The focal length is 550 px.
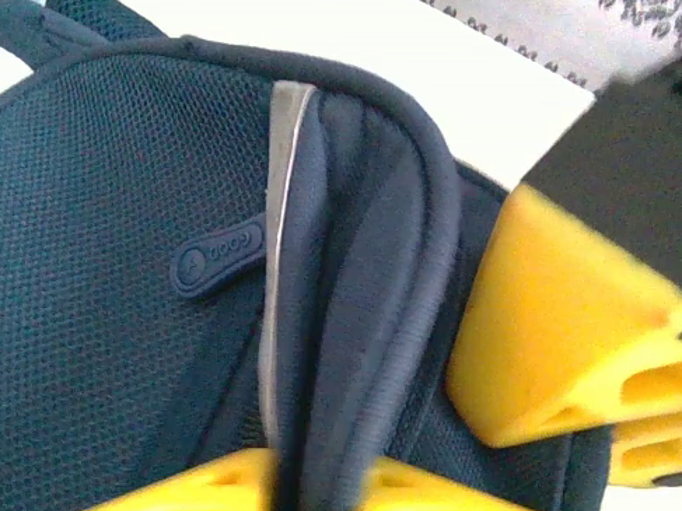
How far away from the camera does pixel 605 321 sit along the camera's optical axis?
7.3 centimetres

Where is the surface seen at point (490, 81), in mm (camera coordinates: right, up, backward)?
(121, 141, -460)

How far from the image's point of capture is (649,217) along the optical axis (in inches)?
3.00

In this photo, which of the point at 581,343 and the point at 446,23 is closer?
the point at 581,343

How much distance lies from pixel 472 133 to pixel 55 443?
1.164 feet

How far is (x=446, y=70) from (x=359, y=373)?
0.41m

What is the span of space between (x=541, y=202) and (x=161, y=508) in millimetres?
68

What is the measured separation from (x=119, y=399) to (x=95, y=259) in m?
0.04

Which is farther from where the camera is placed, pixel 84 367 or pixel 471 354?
pixel 84 367

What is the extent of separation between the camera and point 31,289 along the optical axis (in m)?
0.14

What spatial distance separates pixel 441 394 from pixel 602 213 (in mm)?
42

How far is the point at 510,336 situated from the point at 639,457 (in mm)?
41

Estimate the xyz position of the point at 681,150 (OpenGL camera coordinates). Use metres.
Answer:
(0.048, 0.015, -0.082)

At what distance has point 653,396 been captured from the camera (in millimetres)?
84

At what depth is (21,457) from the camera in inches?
4.94

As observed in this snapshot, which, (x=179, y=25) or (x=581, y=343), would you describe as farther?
(x=179, y=25)

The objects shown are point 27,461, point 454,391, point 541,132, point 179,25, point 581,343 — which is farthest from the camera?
point 541,132

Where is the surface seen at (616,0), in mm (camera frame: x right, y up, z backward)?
(252, 233, -527)

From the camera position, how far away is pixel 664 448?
101mm

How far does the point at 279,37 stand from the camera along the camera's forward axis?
0.39 m

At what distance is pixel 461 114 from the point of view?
41.9 cm

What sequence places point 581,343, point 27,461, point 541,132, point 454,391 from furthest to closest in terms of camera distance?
point 541,132
point 27,461
point 454,391
point 581,343

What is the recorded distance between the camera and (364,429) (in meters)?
0.07
